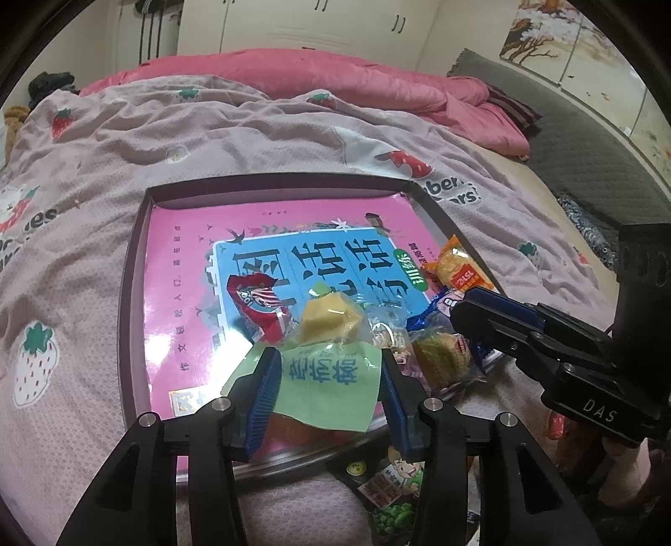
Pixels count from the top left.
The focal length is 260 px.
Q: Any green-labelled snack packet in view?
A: Yes
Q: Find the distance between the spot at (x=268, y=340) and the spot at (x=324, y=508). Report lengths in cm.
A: As the crow flies, the spot at (x=268, y=340) to the spot at (x=324, y=508) is 10.5 cm.
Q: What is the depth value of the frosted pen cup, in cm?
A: I can't answer that: there isn't a frosted pen cup in the photo.
